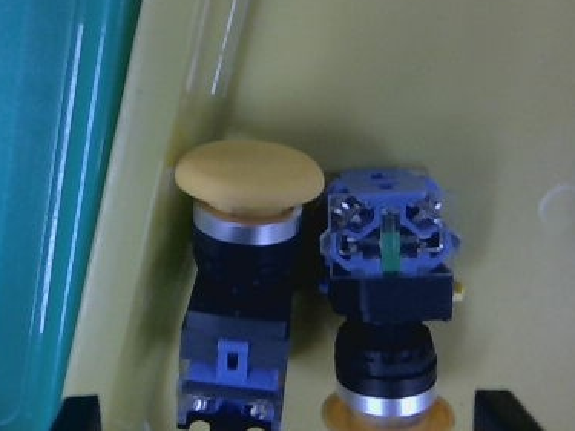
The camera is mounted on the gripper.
how far away is point <358, 86> from point <5, 270>
I need it in cm. Just the number. 12.1
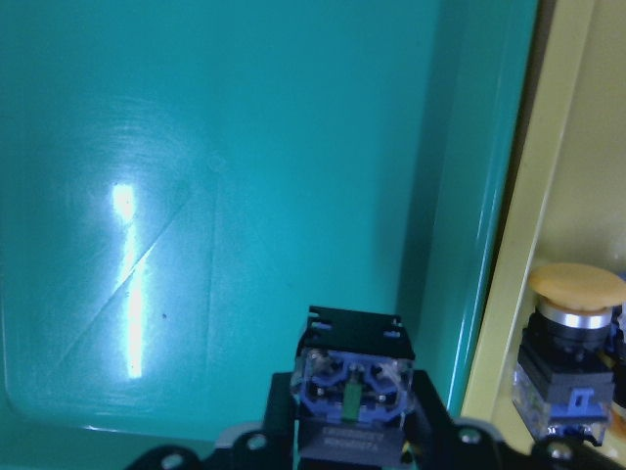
how far away is point <134, 98> from point <239, 264>
I need it in cm. Just the number. 9.1
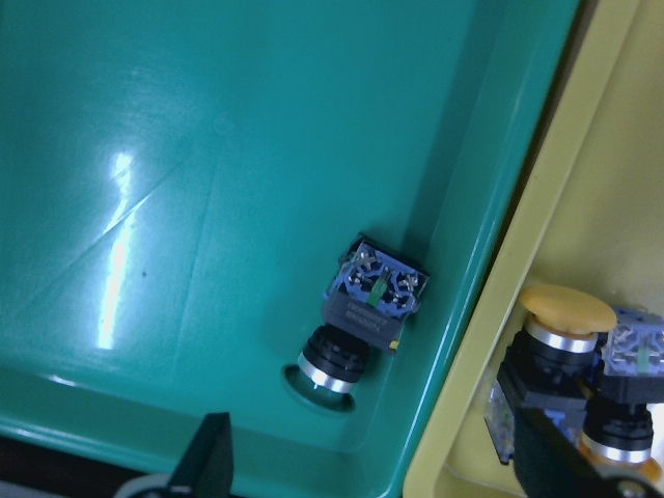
how far away is point <282, 72> from point <336, 435>
I need it in cm. Just the number. 18.0
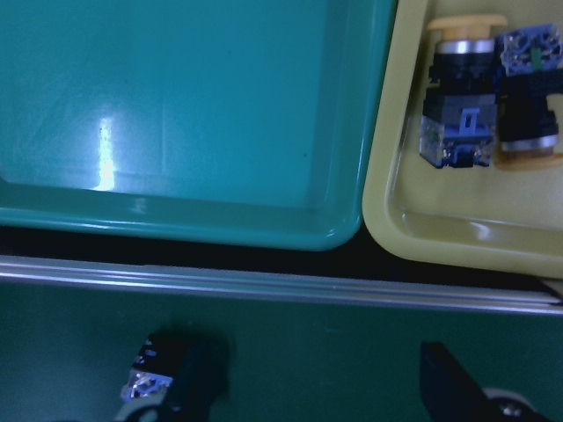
how far away is point <165, 16> from point <536, 97>
I need it in cm. Just the number. 21.0
